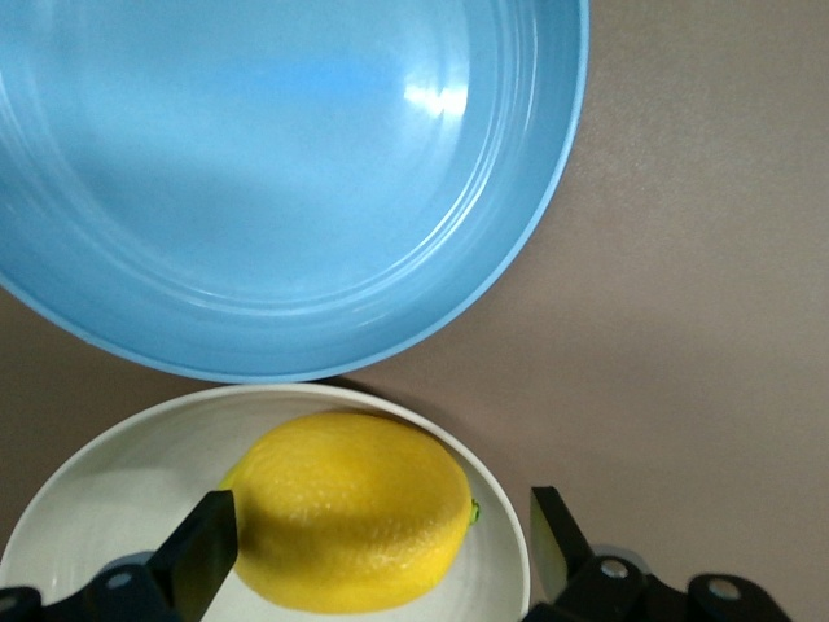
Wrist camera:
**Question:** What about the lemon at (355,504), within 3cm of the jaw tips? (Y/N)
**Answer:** Y

